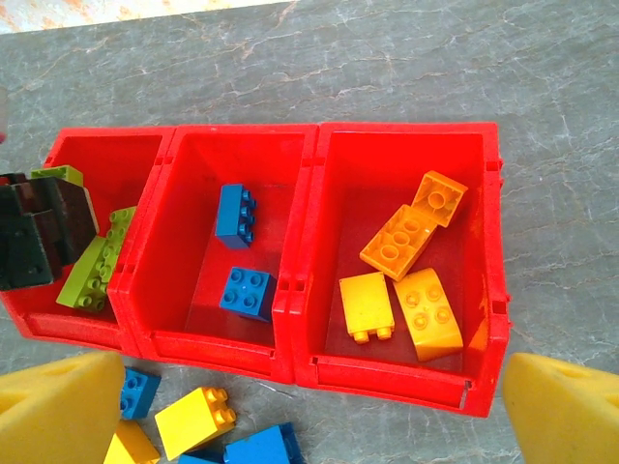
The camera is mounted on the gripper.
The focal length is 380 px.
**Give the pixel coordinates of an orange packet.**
I can't spot any orange packet.

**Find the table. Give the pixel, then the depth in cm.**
x=580, y=145, 31.1 cm

